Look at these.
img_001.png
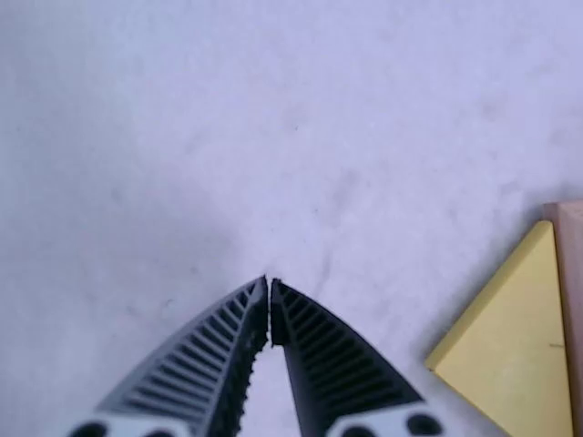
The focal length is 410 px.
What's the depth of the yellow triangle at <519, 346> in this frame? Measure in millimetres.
151 mm.

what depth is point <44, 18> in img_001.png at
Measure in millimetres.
158 mm.

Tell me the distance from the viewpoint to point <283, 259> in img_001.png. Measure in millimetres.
157 mm.

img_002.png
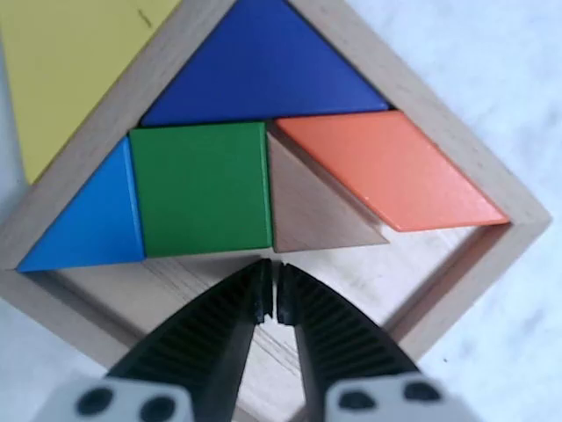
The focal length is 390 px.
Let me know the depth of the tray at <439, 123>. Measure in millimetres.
114 mm.

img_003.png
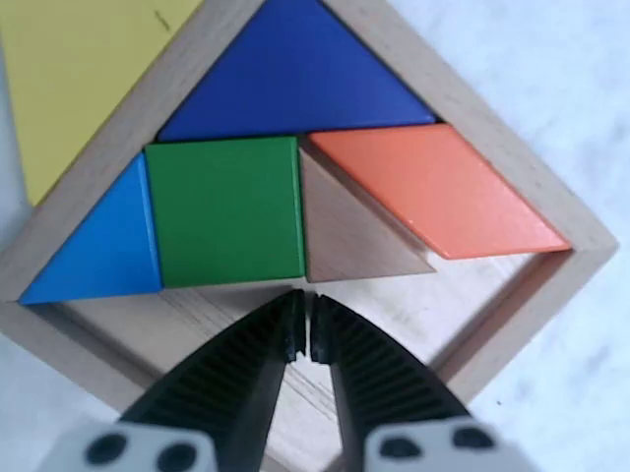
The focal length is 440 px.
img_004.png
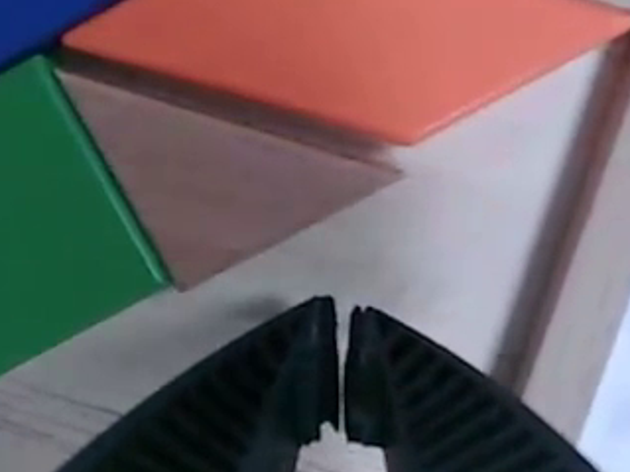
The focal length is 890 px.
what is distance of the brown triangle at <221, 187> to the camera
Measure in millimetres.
120 mm.

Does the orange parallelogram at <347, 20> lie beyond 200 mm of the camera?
No.

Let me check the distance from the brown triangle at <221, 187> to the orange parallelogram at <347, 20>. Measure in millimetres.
28 mm.

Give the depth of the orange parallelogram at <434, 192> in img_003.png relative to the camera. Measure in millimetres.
114 mm.

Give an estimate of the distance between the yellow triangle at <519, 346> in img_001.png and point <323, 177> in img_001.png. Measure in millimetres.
95 mm.

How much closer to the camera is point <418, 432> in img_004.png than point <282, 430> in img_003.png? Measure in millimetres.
31 mm.

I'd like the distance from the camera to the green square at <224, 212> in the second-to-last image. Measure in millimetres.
109 mm.

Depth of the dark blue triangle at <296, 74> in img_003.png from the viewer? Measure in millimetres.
105 mm.

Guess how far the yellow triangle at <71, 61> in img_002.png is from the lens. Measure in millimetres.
102 mm.

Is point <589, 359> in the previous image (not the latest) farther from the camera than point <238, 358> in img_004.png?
Yes.

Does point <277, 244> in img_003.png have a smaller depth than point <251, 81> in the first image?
Yes.

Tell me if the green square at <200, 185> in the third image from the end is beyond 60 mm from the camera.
Yes.

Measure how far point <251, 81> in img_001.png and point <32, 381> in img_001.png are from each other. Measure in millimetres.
141 mm.

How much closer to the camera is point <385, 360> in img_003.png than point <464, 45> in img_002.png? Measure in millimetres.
22 mm.

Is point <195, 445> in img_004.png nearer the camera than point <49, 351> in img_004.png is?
Yes.

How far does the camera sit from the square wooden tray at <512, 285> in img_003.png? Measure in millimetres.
130 mm.

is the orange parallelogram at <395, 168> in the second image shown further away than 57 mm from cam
Yes.

